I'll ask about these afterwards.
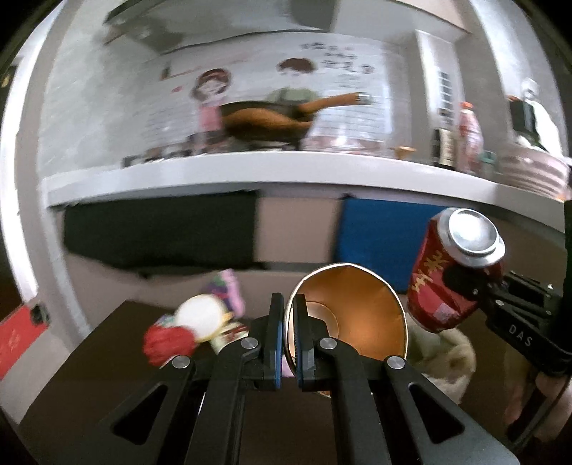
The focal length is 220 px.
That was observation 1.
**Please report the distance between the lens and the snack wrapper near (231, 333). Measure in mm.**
389 millimetres

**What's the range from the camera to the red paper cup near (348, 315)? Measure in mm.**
147 millimetres

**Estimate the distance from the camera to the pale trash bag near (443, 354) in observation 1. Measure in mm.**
345 millimetres

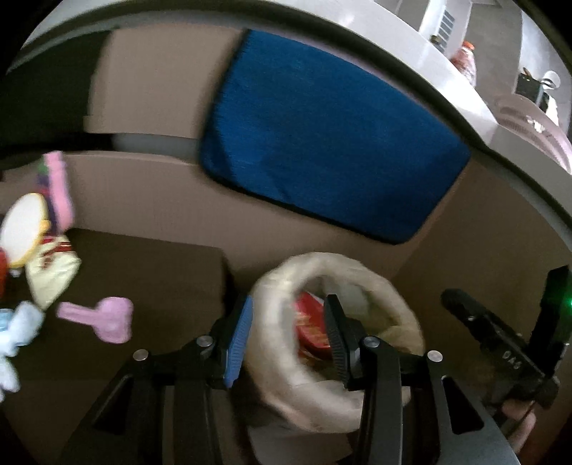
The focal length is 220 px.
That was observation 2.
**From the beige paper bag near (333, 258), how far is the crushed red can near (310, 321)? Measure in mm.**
93 millimetres

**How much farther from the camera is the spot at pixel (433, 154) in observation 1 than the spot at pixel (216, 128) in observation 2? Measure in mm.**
449 millimetres

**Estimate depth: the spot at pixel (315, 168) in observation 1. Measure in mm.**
343 millimetres

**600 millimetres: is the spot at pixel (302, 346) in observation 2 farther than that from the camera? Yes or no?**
no

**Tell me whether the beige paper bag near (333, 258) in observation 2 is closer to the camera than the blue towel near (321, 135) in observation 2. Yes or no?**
no

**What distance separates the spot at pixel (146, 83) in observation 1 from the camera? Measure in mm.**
750 millimetres

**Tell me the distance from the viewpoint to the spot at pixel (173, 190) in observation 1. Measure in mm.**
402 millimetres

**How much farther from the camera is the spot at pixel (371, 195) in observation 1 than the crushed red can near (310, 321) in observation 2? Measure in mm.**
100 millimetres

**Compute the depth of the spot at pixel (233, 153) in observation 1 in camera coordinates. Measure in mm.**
340 millimetres

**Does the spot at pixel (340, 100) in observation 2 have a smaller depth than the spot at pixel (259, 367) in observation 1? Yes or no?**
no

